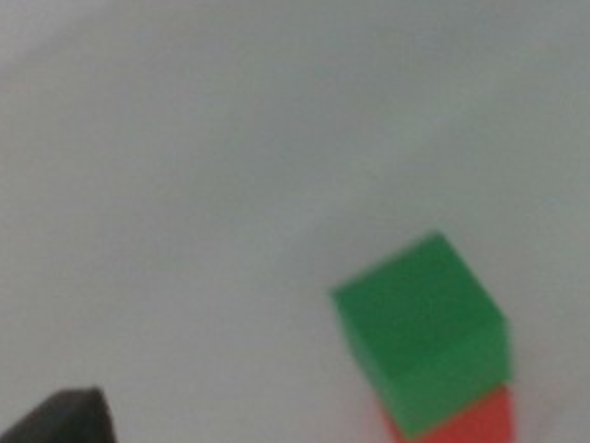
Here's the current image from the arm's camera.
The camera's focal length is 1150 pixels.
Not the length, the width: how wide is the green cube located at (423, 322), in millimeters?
roughly 55 mm
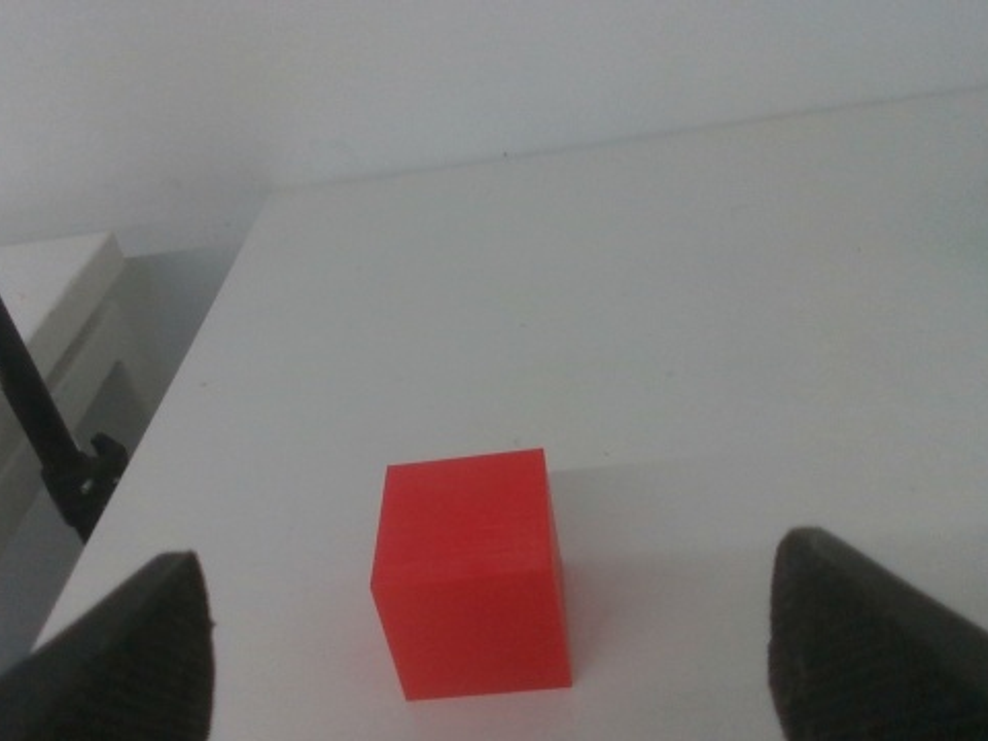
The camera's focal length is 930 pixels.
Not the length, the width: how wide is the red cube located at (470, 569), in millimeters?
roughly 52 mm
